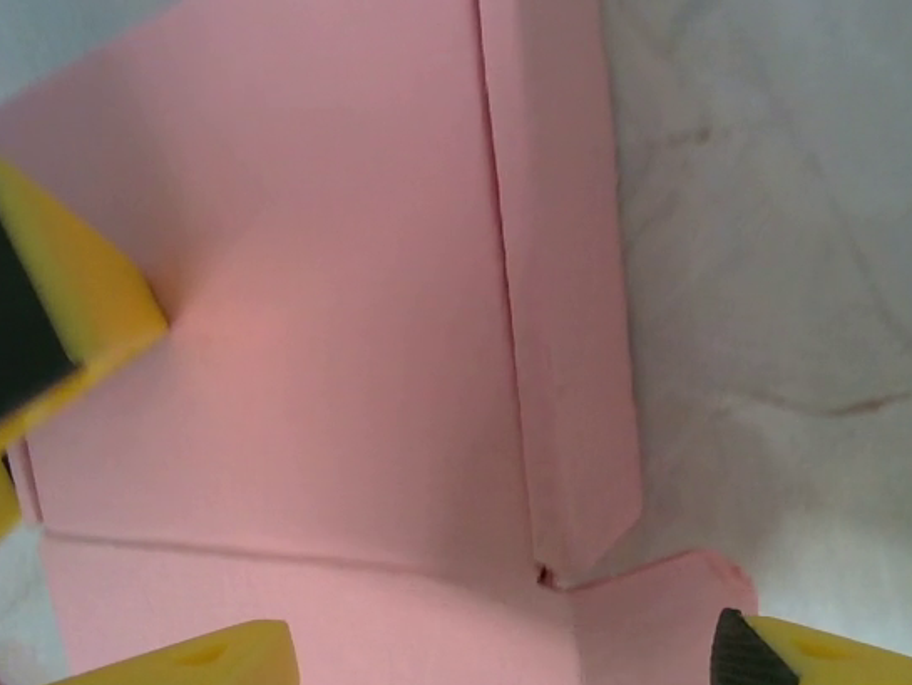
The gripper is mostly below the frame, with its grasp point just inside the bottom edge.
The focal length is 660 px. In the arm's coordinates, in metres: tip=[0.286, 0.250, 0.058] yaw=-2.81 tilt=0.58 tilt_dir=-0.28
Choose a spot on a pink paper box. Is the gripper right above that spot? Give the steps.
Pink paper box: at (375, 427)
Going straight down, the gripper lands at: (536, 623)
Error right in the picture ≈ -0.029 m
Error up in the picture ≈ 0.029 m
Picture right, in the arm's axes = (cos(yaw), sin(yaw)) = (cos(-2.81), sin(-2.81)) = (-0.946, -0.326)
Picture up, in the arm's axes = (-sin(yaw), cos(yaw)) = (0.326, -0.946)
Move = error right * picture right + error up * picture up = -0.029 * (-0.946, -0.326) + 0.029 * (0.326, -0.946) = (0.037, -0.018) m
New position = tip + move = (0.286, 0.250) + (0.037, -0.018) = (0.323, 0.232) m
Distance to move = sqrt(0.037^2 + (-0.018)^2) = 0.041 m
Lined up (within 0.02 m)? 0.041 >= 0.02, so no
